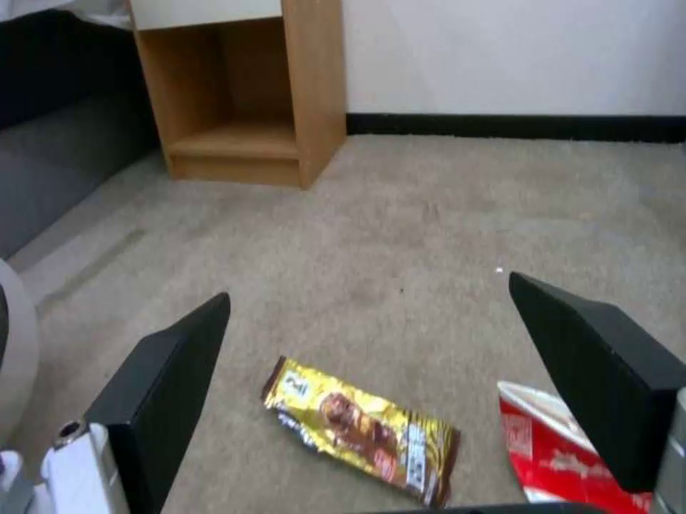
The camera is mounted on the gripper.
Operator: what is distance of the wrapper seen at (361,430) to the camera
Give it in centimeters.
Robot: 35.0 cm, roughly.
